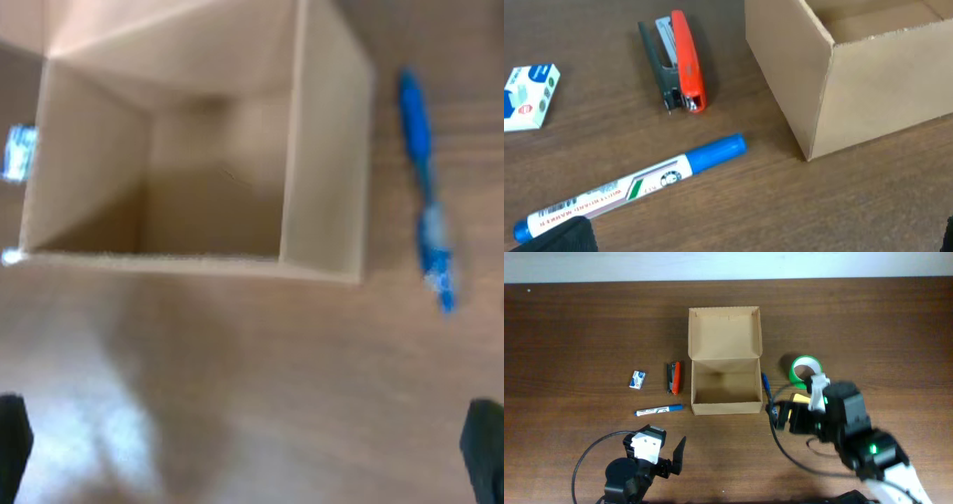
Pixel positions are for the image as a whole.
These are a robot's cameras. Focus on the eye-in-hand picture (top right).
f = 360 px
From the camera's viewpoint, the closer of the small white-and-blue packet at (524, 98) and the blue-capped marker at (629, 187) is the blue-capped marker.
